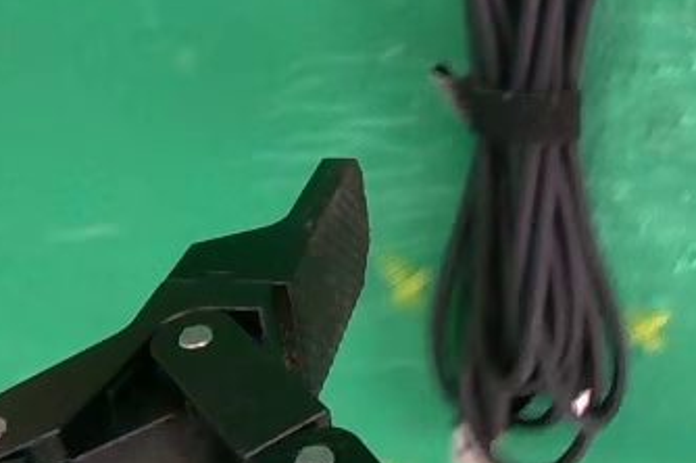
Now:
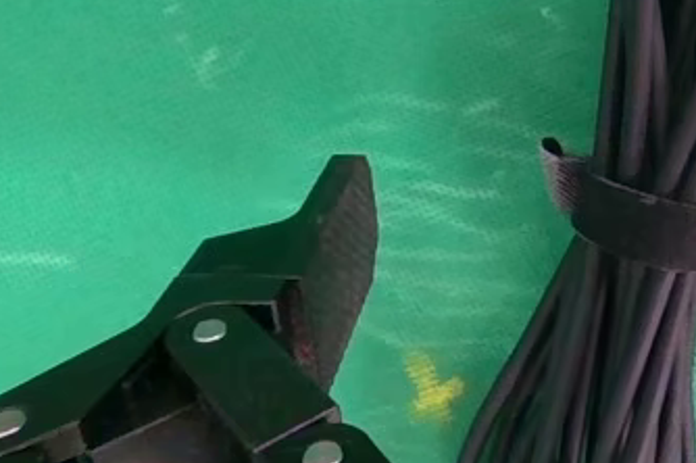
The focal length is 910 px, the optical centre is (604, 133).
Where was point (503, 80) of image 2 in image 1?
[404, 28]
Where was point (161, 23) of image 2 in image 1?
[144, 33]
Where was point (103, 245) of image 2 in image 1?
[137, 212]
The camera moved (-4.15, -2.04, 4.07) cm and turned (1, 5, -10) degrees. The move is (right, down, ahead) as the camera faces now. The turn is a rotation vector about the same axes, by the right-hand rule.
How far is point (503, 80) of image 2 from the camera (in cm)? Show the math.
Match in image 1: (404, 28)
Lens distortion: small
Without the rotation = (404, 28) rotated by (-1, -5, 10) degrees = (340, 1)
Shift in x = 340 − 503 = -163 px
Pixels from centre = 340 − 604 = -264 px
Depth = (focal length × move right − pixels from centre × move ahead) ÷ shift = (910 × (-4.15) − (-264) × 4.07) ÷ (-163) = (-3776.5 − (-1074.48)) ÷ (-163) = -2702.02 ÷ (-163) = 16.6 cm
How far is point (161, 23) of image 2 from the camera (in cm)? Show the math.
Match in image 1: (144, 33)
Lens distortion: small
Without the rotation = (144, 33) rotated by (-1, -5, 10) degrees = (66, -45)
Shift in x = 66 − 161 = -95 px
Pixels from centre = 66 − 604 = -538 px
Depth = (focal length × move right − pixels from centre × move ahead) ÷ shift = (910 × (-4.15) − (-538) × 4.07) ÷ (-95) = (-3776.5 − (-2189.66)) ÷ (-95) = -1586.84 ÷ (-95) = 16.7 cm
